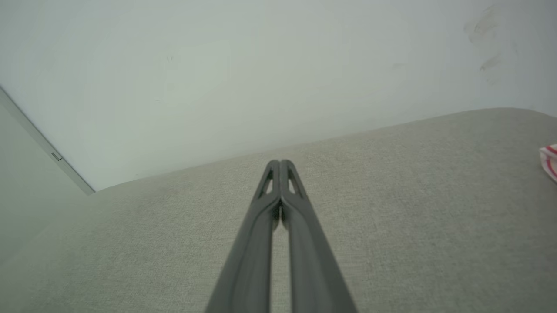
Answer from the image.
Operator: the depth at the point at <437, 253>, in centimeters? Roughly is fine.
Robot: roughly 19 cm
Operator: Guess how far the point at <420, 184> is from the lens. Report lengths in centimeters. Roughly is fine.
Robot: roughly 26 cm
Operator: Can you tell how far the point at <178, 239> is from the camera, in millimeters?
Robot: roughly 301 mm
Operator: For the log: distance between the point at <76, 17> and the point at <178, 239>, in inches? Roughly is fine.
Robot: roughly 27 in
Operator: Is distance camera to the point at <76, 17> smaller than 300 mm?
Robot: no
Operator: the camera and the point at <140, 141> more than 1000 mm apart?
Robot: no
